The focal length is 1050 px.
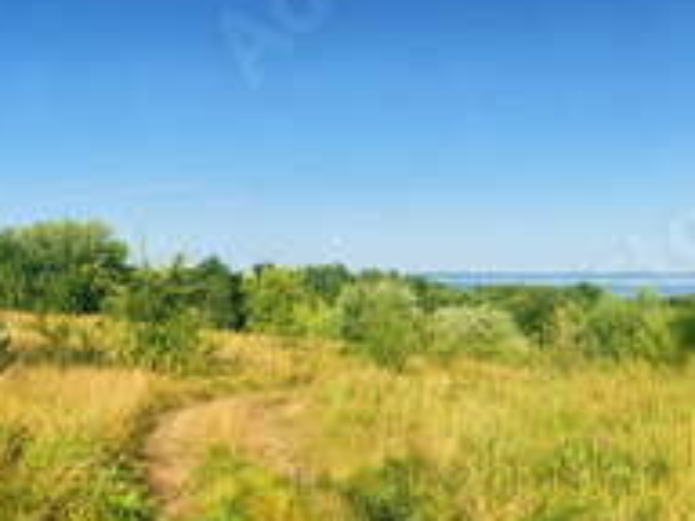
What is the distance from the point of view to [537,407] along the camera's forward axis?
10685 millimetres

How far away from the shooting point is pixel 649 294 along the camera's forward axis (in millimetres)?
47964

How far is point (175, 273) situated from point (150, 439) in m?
7.04

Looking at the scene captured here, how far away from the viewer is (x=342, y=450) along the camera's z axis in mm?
10038

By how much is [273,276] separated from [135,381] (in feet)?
24.9

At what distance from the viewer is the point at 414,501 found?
7.67m

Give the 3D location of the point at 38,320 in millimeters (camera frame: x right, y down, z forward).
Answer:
(-4132, 961, 20326)

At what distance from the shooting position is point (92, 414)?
10402 mm

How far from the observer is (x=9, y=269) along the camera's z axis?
2748 centimetres

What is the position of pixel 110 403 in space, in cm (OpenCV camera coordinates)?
(-178, 132, 1147)

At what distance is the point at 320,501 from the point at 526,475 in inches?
54.1

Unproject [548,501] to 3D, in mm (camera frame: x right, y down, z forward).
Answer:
(1311, 1536, 6760)

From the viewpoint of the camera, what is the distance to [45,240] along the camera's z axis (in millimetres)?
29896

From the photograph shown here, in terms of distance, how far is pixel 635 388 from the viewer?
11369 millimetres

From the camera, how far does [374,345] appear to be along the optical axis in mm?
17918
